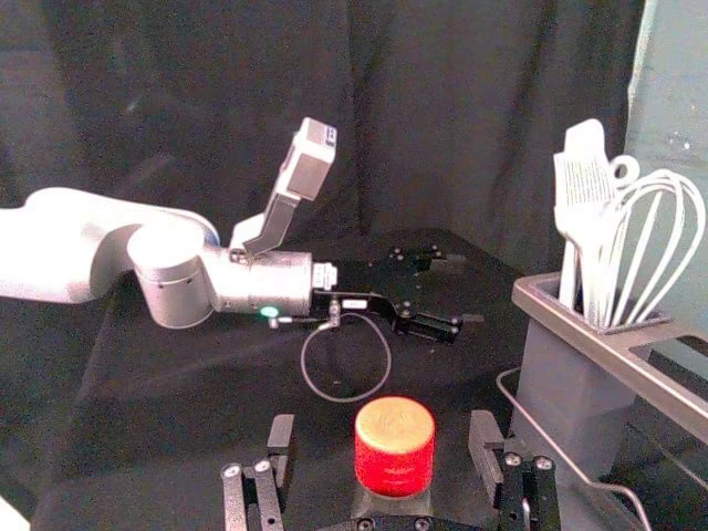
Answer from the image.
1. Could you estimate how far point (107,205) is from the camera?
Approximately 391 mm.
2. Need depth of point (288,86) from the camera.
703 mm, roughly.
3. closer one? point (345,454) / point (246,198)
Point (345,454) is closest.
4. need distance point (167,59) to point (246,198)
About 243 mm apart.
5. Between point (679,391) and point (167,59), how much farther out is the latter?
By about 471 mm.
